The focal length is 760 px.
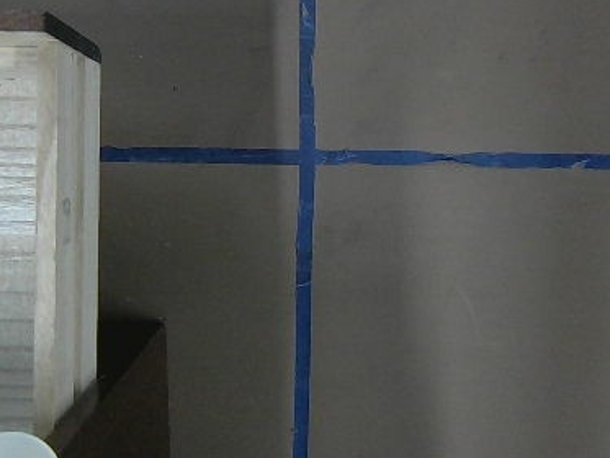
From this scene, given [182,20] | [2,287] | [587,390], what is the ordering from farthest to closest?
1. [587,390]
2. [182,20]
3. [2,287]

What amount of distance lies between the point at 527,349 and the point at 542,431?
2.31 inches

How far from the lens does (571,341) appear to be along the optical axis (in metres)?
0.51

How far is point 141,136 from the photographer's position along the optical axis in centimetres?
49.2

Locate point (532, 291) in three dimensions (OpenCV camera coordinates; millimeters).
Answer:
(152, 42, 503)

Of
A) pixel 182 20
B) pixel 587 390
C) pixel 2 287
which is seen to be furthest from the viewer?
pixel 587 390

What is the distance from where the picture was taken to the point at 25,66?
1.137ft

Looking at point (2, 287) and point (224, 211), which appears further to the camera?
point (224, 211)

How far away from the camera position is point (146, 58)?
0.48 meters

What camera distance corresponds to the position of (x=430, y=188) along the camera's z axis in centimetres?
49.4

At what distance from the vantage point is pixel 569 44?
47.8 cm

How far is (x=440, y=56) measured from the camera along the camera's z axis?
18.94 inches

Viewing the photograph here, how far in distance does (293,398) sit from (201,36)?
246 mm

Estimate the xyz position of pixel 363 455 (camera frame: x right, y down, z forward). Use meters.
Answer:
(0.040, 0.154, 0.521)

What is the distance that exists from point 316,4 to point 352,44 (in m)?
0.04

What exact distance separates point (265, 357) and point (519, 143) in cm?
22.0

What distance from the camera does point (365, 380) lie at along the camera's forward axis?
0.51 m

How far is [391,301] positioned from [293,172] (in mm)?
108

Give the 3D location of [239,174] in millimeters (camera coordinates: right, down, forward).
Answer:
(-43, -36, 495)

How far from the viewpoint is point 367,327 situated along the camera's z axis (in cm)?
50.8

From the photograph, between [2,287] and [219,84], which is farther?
[219,84]

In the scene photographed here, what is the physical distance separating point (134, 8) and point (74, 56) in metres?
0.15
